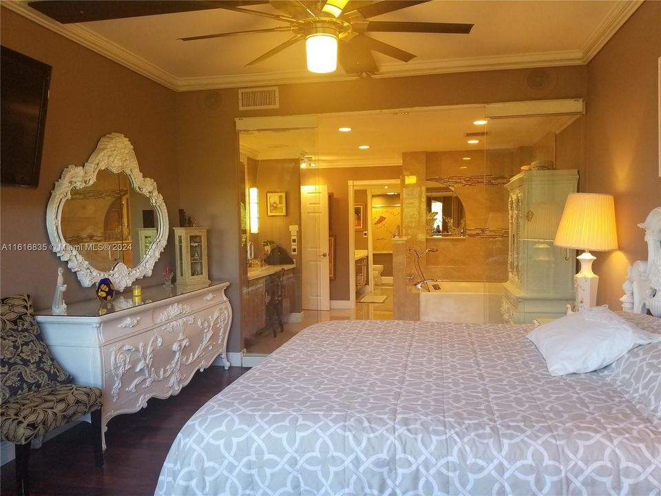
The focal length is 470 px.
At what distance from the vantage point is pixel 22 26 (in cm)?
283

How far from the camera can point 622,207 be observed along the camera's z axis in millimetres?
3037

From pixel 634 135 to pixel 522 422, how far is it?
2.21 m

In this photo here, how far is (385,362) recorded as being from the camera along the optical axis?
216 centimetres

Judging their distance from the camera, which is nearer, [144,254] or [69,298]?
[69,298]

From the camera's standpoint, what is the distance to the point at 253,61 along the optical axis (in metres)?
2.81

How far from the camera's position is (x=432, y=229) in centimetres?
716

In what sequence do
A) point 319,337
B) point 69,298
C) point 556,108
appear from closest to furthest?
point 319,337 → point 69,298 → point 556,108

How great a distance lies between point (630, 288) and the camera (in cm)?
269

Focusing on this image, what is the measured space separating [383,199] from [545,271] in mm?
7129

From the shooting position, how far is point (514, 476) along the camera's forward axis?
140 cm

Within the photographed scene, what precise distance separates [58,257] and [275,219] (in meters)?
2.22

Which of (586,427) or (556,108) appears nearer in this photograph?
(586,427)

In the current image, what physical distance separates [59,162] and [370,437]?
2775 millimetres

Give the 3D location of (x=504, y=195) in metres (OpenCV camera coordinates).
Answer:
(1.63, -0.49, 4.40)

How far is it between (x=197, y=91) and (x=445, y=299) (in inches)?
143

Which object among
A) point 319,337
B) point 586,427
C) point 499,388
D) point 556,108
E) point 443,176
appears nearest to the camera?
point 586,427

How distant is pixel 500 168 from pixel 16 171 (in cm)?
366

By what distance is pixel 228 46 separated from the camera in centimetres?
353

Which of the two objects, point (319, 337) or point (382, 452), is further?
point (319, 337)

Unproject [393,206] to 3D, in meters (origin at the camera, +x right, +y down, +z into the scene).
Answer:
(1.46, -0.96, 10.88)

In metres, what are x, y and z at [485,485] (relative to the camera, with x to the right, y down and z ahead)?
(0.47, 0.71, 1.41)

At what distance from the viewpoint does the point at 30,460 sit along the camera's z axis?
2721 mm
